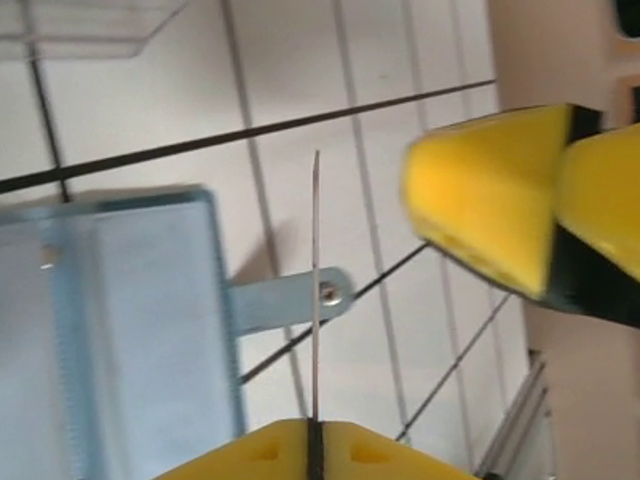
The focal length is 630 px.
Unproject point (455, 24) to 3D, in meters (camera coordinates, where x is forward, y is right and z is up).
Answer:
(0.510, 0.110, 0.175)

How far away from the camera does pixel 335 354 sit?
1.085 feet

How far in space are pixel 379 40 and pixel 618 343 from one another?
45.6cm

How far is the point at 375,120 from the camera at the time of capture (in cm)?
38.1

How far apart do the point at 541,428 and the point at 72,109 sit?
0.63 meters

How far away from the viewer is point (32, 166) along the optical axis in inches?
7.31

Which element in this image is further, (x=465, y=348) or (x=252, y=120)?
(x=465, y=348)

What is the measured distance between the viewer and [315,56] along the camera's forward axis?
1.063ft

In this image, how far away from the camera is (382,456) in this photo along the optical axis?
7.9cm

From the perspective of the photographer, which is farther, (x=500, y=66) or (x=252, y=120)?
(x=500, y=66)

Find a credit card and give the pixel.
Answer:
(315, 286)

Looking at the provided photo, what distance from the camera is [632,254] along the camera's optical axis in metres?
0.12

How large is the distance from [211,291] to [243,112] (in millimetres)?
84

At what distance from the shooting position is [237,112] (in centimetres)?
26.9

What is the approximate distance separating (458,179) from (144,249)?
0.10 metres

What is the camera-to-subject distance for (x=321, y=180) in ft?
1.08

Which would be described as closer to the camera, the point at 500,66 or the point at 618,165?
the point at 618,165

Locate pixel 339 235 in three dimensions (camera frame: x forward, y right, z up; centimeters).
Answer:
(33.9, 1.0, 0.3)
